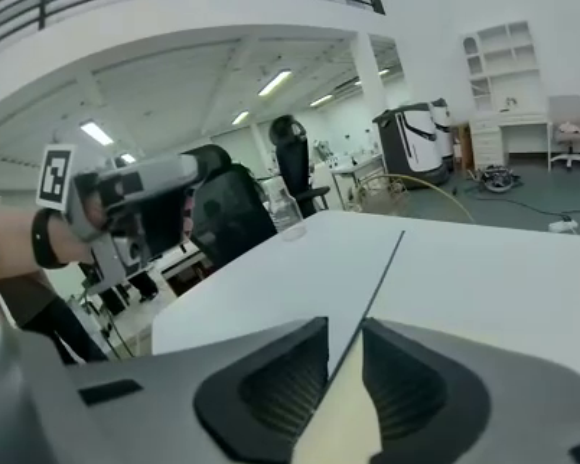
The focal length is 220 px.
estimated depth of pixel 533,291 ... 15.7 cm
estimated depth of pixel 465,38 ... 155.6 cm
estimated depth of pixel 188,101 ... 379.3 cm
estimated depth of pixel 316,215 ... 70.8 cm
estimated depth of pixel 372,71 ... 244.4 cm
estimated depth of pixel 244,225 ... 113.8 cm
